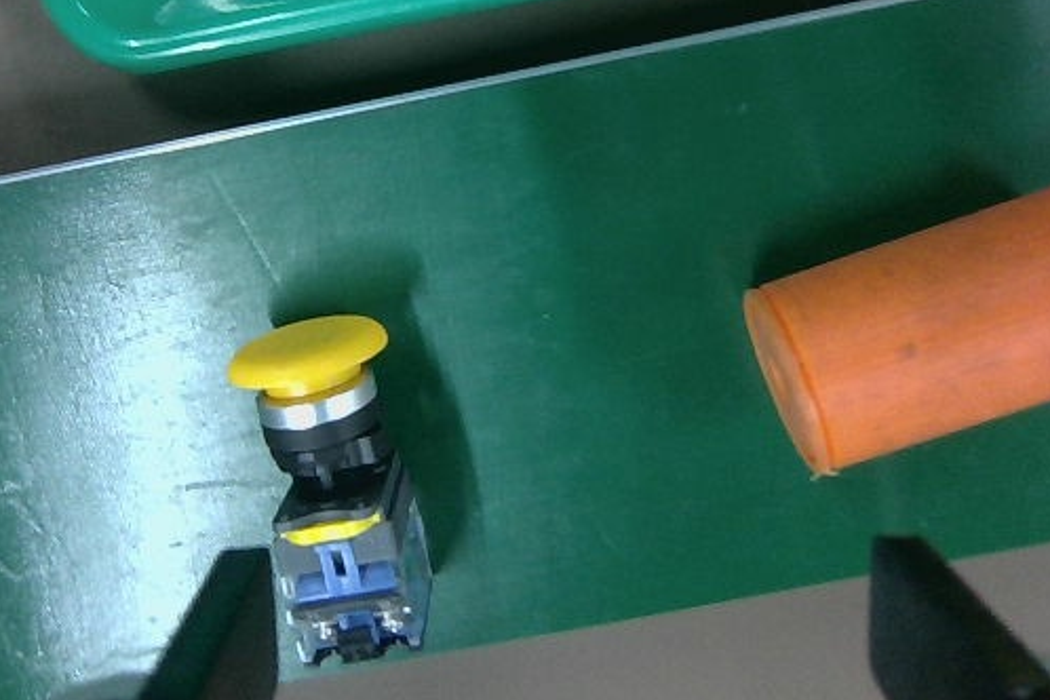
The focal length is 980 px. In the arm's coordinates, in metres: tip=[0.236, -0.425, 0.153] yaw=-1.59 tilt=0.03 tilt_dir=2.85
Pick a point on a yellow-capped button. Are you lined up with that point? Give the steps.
Yellow-capped button: pixel (304, 359)
Spot straight below the gripper: (543, 382)
Offset right in the picture ≈ -0.057 m
Offset up in the picture ≈ 0.013 m
Picture right, in the arm's axes = (cos(yaw), sin(yaw)) = (cos(-1.59), sin(-1.59)) = (-0.019, -1.000)
Picture up, in the arm's axes = (-sin(yaw), cos(yaw)) = (1.000, -0.019)
Move = offset right · picture right + offset up · picture up = -0.057 · (-0.019, -1.000) + 0.013 · (1.000, -0.019) = (0.014, 0.057) m
New position = tip + move = (0.236, -0.425) + (0.014, 0.057) = (0.250, -0.368) m
Length of the move = √(0.014² + 0.057²) = 0.059 m
Lined up (within 0.02 m)? 0.059 ≥ 0.02, so no
